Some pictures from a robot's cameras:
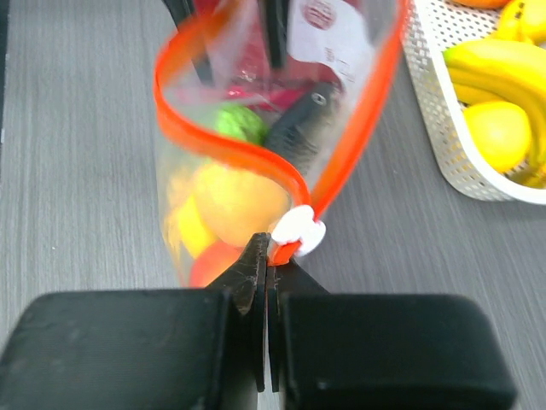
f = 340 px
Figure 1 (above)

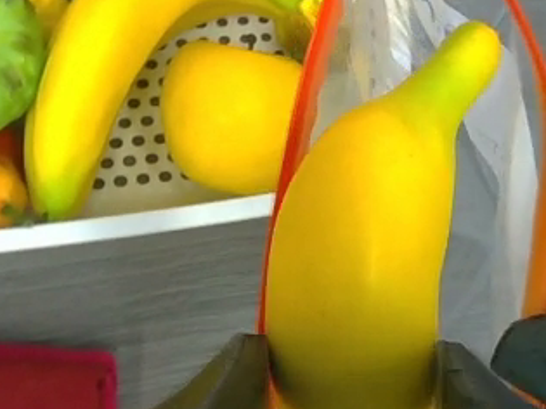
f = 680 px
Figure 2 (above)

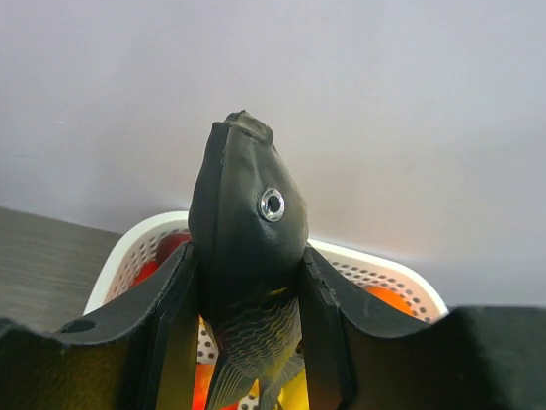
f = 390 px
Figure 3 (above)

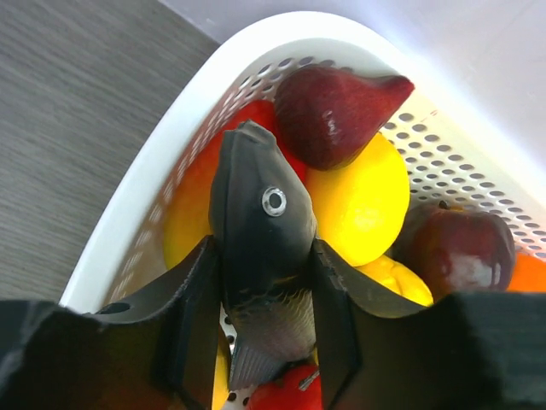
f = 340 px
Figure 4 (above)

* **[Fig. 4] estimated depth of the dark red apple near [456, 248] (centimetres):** 20.9
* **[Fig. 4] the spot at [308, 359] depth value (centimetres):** 19.0
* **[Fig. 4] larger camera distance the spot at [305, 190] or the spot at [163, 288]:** spot at [305, 190]
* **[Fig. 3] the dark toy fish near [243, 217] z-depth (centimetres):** 11.0
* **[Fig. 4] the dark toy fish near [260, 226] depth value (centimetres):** 11.6
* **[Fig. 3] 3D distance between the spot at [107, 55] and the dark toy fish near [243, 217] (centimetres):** 17.3
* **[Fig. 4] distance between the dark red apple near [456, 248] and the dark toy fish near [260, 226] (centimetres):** 15.3
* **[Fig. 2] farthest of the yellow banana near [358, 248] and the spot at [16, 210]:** spot at [16, 210]
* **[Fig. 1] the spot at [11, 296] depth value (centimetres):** 32.9
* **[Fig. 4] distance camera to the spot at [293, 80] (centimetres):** 15.4
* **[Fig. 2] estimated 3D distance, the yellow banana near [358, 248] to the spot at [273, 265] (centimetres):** 2.2
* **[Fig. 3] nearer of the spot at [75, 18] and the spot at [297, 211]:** spot at [297, 211]
